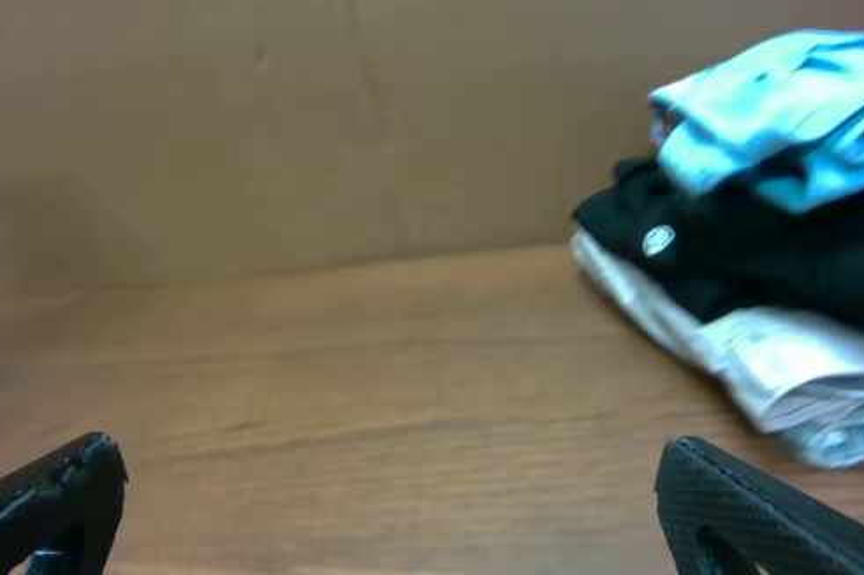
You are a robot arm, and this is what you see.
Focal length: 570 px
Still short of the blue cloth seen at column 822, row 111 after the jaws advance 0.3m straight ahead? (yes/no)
no
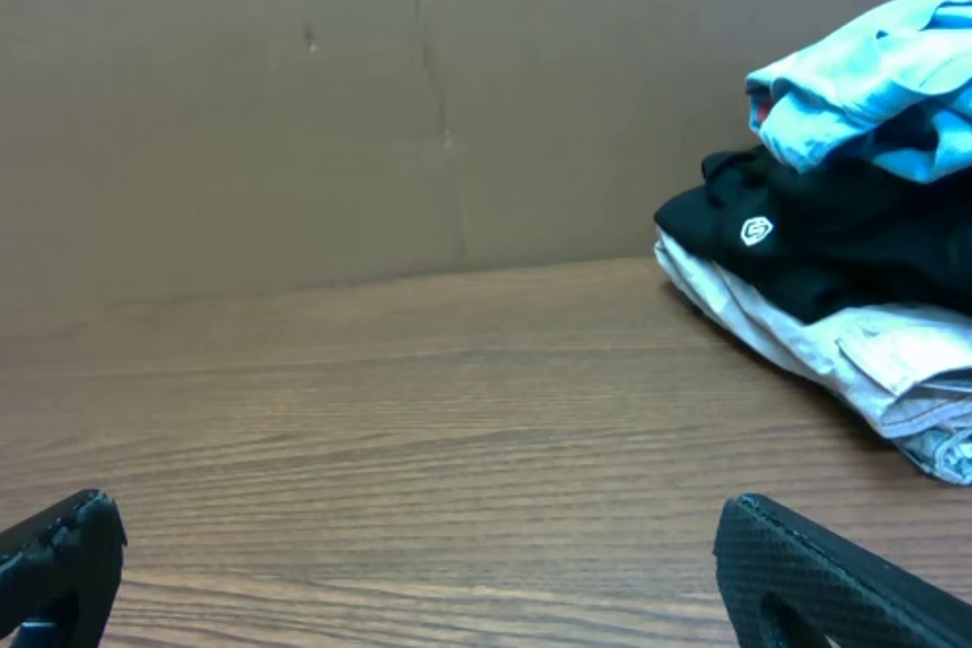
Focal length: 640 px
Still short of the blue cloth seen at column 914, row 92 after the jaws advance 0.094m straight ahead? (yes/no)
yes
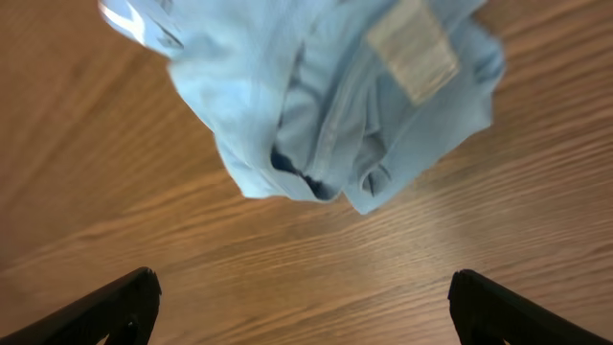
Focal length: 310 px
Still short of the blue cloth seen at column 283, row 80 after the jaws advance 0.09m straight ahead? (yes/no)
yes
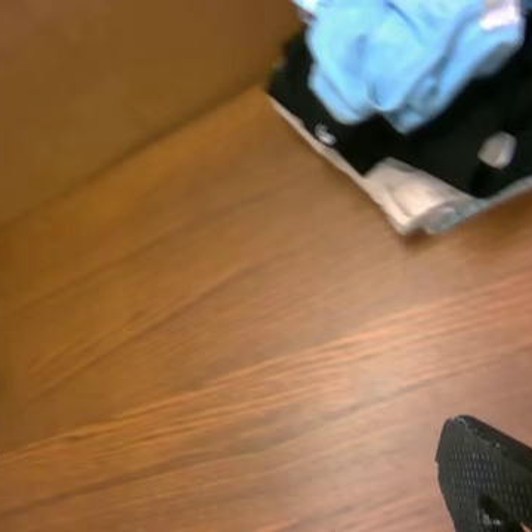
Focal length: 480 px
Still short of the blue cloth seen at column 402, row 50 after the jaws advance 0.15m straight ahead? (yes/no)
yes
